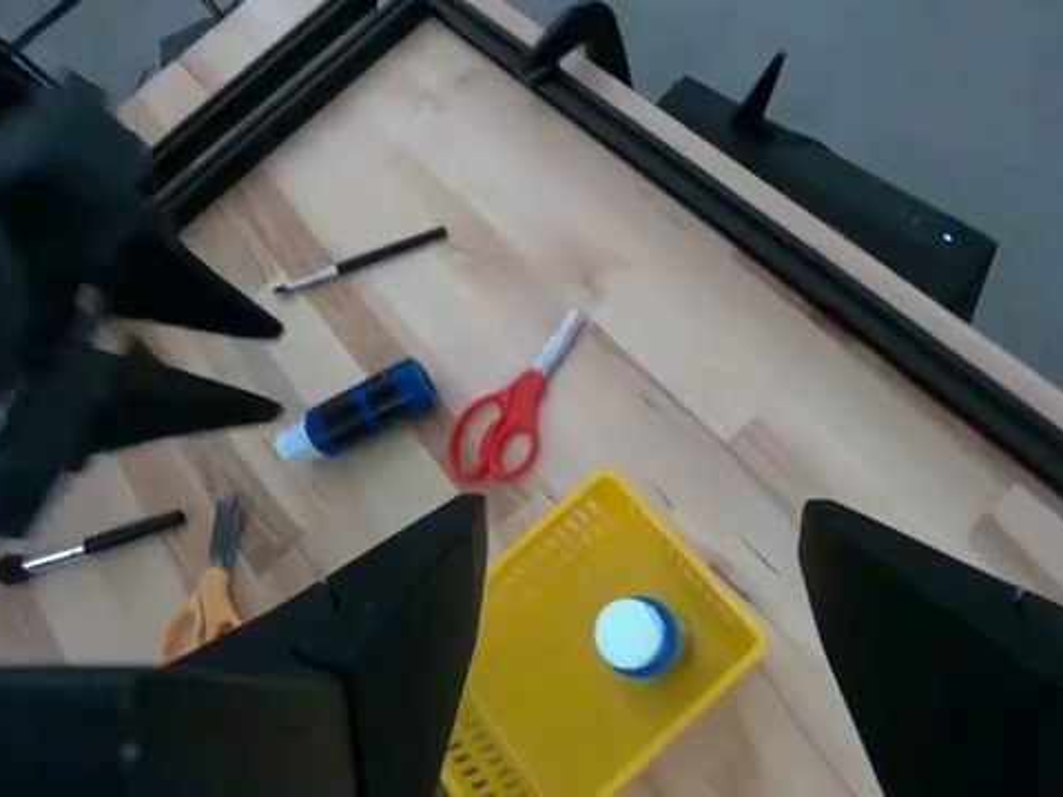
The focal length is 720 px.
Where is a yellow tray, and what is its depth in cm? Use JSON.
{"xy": [565, 727], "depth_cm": 36.7}
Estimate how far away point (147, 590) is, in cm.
46.2
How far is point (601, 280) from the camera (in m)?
0.463
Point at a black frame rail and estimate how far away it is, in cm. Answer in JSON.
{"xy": [348, 34], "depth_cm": 59.0}
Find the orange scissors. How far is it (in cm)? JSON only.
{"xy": [512, 430], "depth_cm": 43.6}
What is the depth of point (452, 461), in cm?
44.0
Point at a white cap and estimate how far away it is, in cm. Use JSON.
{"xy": [630, 629], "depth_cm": 28.4}
